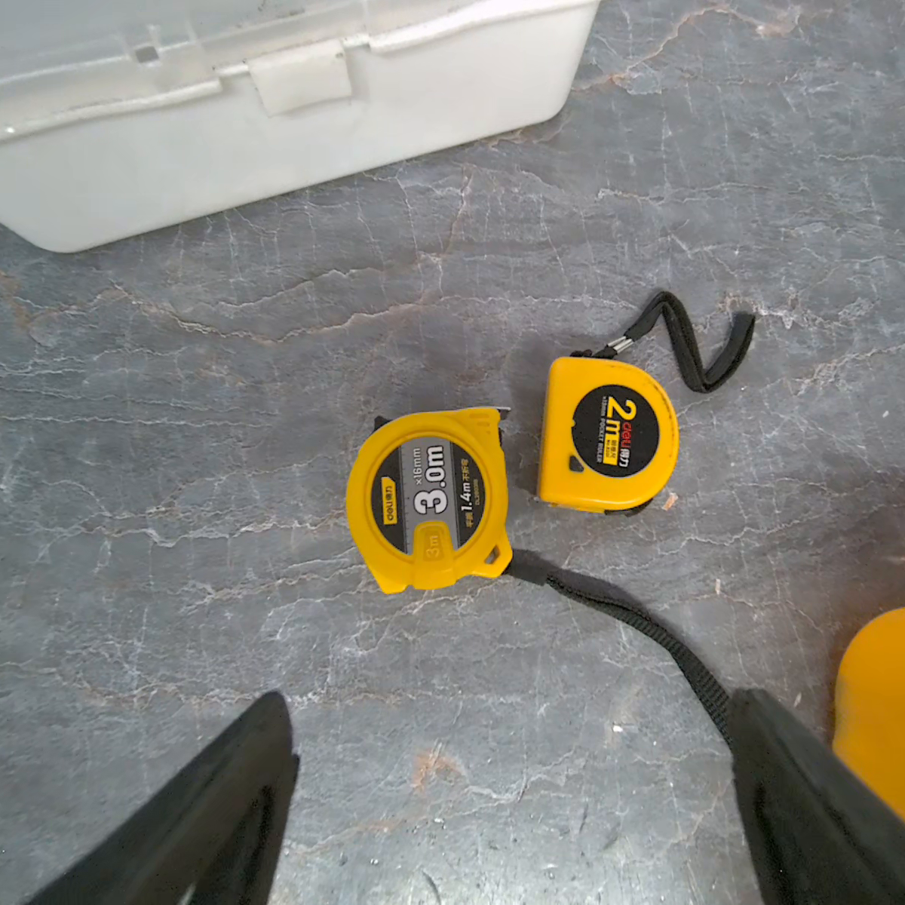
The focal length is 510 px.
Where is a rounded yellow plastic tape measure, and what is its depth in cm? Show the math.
Pixel: (425, 482)
Opposite edges: (347, 508), (507, 494)
Size in the image = √((507 − 347)² + (508 − 494)²) = 161 px
True size ≈ 5.6 cm
Distance = focal length × true size ÷ size in the image = 510 × 5.6 ÷ 161 = 17.7 cm
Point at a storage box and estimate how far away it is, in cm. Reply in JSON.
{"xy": [103, 121], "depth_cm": 16.0}
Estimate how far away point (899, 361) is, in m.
0.251
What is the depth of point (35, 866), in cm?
17.0
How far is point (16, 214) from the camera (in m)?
0.182
